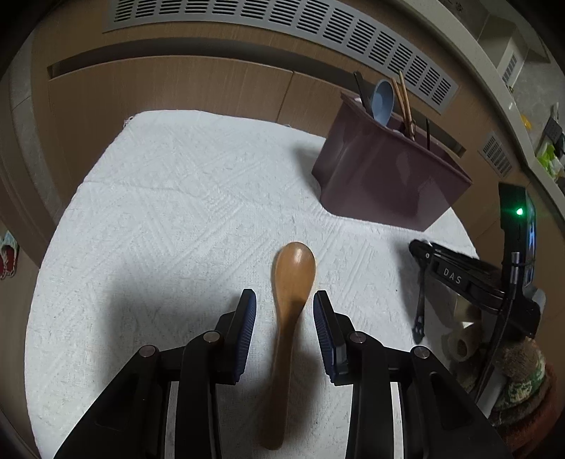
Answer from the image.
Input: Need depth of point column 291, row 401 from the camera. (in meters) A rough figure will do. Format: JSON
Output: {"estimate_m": 0.11}
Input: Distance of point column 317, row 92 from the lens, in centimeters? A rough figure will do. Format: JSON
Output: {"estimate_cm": 27}
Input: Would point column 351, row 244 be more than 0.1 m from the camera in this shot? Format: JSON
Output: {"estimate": true}
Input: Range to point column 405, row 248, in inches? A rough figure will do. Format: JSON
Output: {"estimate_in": 9}
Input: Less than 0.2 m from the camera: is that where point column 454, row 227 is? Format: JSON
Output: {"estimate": false}
